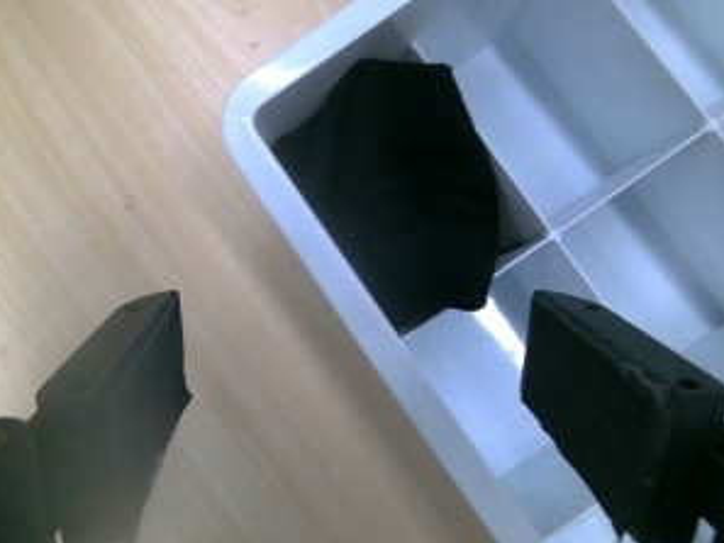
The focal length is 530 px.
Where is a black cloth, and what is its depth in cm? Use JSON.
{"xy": [383, 159], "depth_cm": 15.7}
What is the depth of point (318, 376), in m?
0.217
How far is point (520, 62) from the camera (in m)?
0.216
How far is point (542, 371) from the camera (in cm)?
9.2
